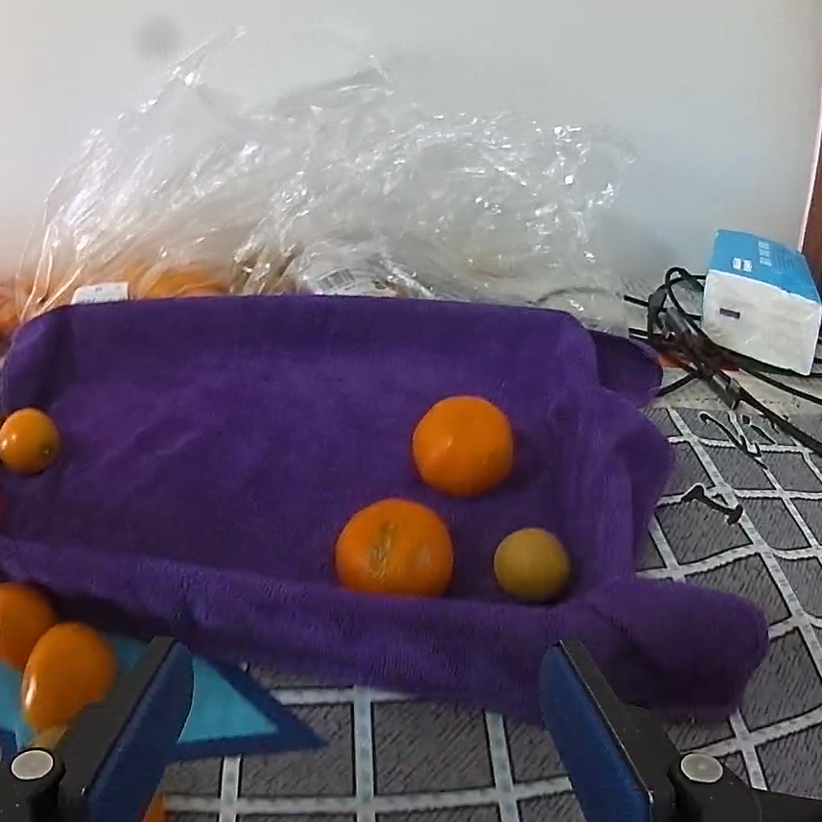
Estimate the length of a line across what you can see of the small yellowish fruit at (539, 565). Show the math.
Real span ≈ 2.8 cm
Edge pixels: (493, 559), (572, 570)
Span in the image = √((572 - 493)² + (570 - 559)²) = 80 px
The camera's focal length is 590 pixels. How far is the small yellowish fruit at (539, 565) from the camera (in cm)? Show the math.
Depth = focal length × real span / span in the image = 590 × 2.8 / 80 = 20.6 cm
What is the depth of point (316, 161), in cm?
37.2
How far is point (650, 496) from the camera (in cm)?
22.2
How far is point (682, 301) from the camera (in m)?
0.41
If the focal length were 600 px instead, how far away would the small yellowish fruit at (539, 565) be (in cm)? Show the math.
Depth = focal length × real span / span in the image = 600 × 2.8 / 80 = 21.0 cm
